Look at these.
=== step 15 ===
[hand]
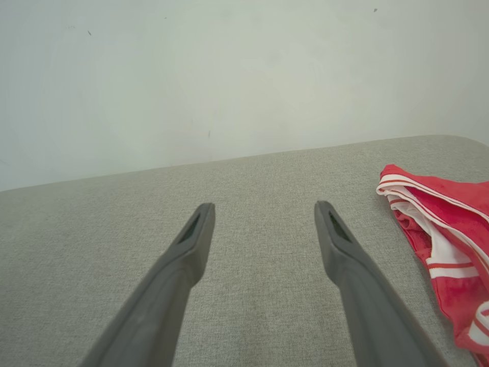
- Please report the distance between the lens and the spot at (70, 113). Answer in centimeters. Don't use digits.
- Sixty-three centimetres
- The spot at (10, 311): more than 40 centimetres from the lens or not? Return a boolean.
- False
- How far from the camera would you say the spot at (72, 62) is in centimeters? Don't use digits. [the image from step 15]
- Fifty-eight centimetres
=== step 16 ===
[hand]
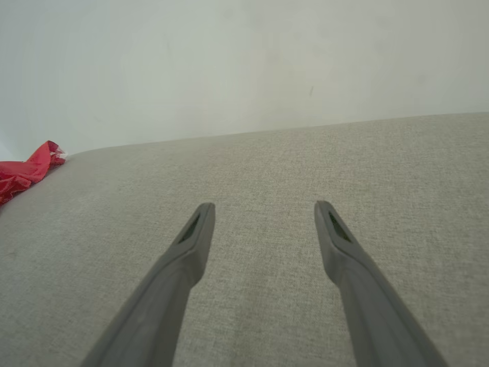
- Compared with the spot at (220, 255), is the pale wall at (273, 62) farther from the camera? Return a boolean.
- True
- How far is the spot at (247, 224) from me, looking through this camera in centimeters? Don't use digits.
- Eighteen centimetres
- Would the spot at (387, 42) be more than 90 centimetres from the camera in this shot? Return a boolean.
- False
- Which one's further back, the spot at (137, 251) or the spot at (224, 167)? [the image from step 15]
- The spot at (224, 167)
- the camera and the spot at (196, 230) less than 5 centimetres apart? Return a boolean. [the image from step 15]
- False
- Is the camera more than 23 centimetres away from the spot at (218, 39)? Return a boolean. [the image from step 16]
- True
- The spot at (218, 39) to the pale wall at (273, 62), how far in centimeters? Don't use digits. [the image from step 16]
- Eleven centimetres
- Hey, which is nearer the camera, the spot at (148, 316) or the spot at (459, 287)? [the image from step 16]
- The spot at (148, 316)
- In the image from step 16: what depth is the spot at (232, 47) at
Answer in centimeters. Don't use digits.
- Forty-eight centimetres
